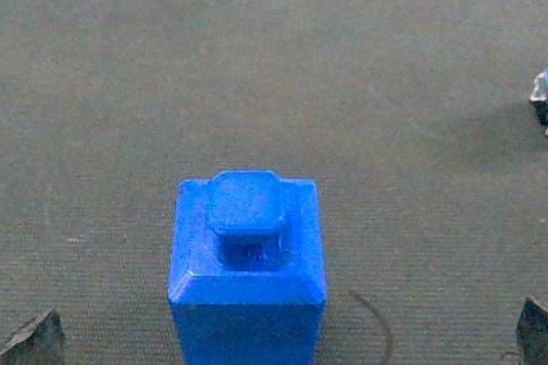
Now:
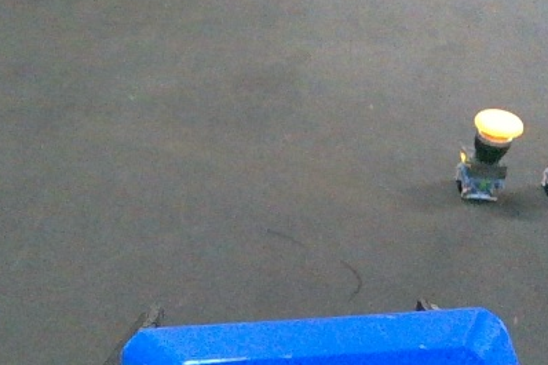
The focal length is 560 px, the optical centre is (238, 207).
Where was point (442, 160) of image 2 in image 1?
[502, 66]
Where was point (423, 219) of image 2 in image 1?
[487, 185]
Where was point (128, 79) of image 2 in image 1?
out of view
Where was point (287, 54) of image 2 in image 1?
out of view
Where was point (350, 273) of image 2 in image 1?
[368, 317]
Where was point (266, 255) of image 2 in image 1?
hidden
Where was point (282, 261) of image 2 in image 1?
hidden
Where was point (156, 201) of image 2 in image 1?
[2, 186]
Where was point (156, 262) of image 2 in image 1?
out of view
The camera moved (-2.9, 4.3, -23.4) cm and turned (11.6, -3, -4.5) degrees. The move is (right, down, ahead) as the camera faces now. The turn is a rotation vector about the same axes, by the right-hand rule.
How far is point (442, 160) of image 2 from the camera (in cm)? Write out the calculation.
Same point in image 1: (502, 66)
Lens distortion: small
Without the rotation = (502, 66) rotated by (-11.6, 3, 4.5) degrees = (537, 202)
Parallax in x = 537 - 442 = 95 px
Pixels from centre = 537 - 238 = 299 px
Depth = (focal length * move right - pixels from centre * move ahead) / parallax = (560 * (-2.9) - 299 * (-23.4)) / 95 = (-1624 - (-6996.6)) / 95 = 5372.6 / 95 = 56.6 cm
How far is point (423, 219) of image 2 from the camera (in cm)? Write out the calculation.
Same point in image 1: (487, 185)
Lens distortion: small
Without the rotation = (487, 185) rotated by (-11.6, 3, 4.5) degrees = (524, 322)
Parallax in y = 322 - 219 = 103 px
Pixels from centre = 322 - 207 = 115 px
Depth = (focal length * move down - pixels from centre * move ahead) / parallax = (560 * 4.3 - 115 * (-23.4)) / 103 = (2408 - (-2691)) / 103 = 5099 / 103 = 49.5 cm
